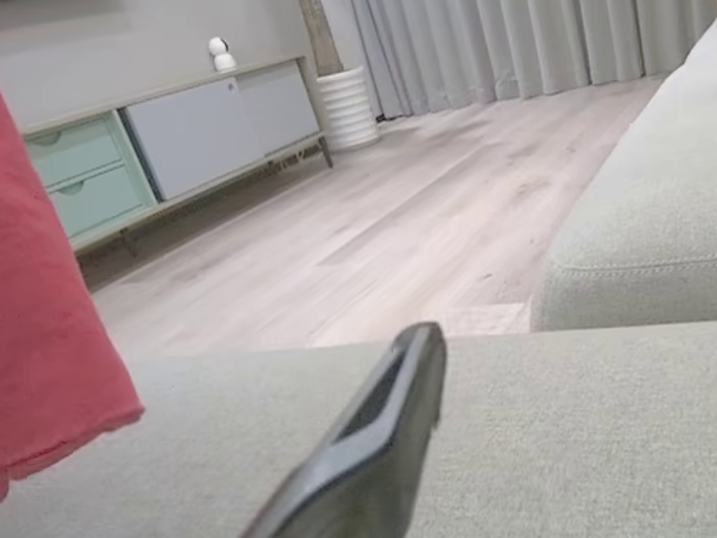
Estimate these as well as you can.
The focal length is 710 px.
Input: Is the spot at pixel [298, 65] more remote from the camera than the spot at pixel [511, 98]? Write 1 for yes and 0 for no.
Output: 0
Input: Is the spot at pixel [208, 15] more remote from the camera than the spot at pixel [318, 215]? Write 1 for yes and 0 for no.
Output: 1
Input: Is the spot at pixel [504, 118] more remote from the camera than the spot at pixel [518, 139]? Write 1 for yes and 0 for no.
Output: 1
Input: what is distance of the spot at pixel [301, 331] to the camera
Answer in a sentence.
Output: Along the camera's viewing axis, the spot at pixel [301, 331] is 1.61 m out.
